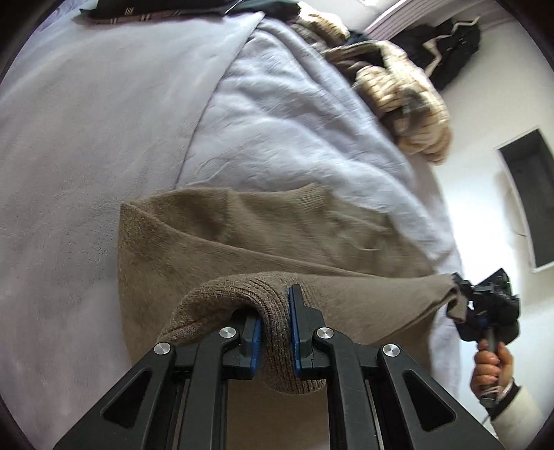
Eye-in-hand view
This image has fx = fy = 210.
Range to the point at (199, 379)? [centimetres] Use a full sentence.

The distance between the lens and the point at (199, 379) is 5.0 centimetres.

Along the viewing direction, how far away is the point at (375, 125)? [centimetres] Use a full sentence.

Looking through the camera, the point at (375, 125) is about 38.2 centimetres away.

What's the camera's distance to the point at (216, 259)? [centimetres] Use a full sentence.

From the viewpoint of this photo, the point at (216, 259) is 16.3 centimetres away.

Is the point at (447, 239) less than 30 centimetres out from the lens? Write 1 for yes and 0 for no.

0

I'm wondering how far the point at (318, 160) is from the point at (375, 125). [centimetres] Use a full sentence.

The Euclidean distance from the point at (375, 125) to the point at (318, 160) measures 25.4 centimetres.

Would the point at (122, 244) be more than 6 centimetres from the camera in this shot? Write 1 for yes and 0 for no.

1

